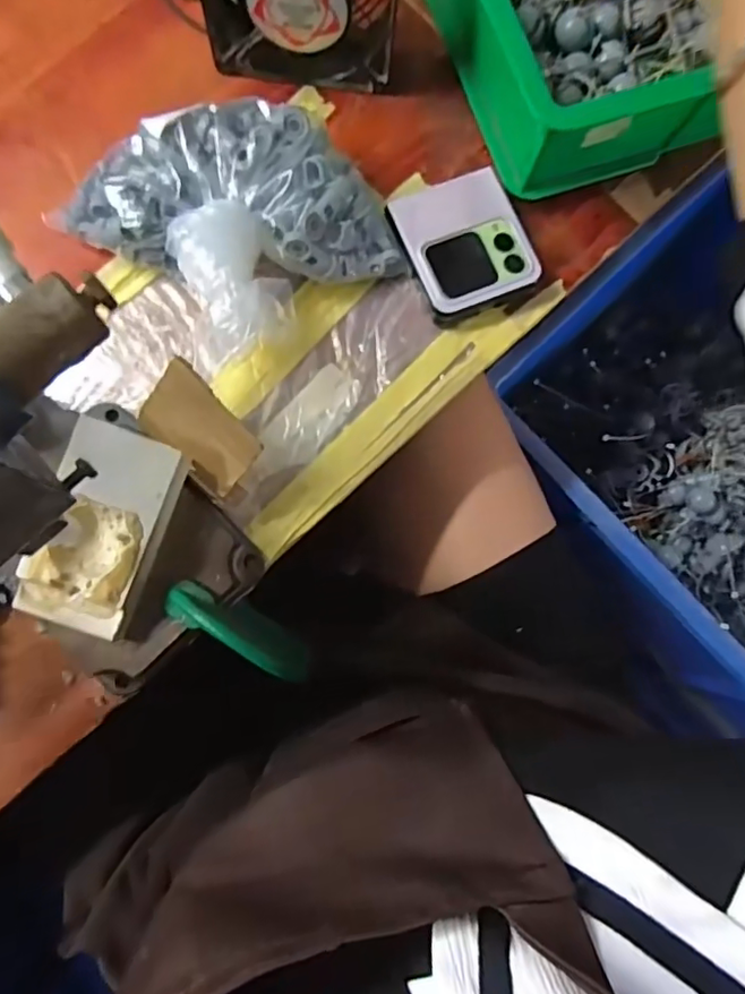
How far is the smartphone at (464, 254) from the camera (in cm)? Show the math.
Edges: (436, 183), (494, 305)
Physical span across the view ≈ 8.9 cm
Apparent span = sqrt((494 - 436)^2 + (305 - 183)^2) = 135 px
Focal length ≈ 640 px
Distance from the camera = focal length * physical span / apparent span = 640 * 8.9 / 135 = 42.2 cm
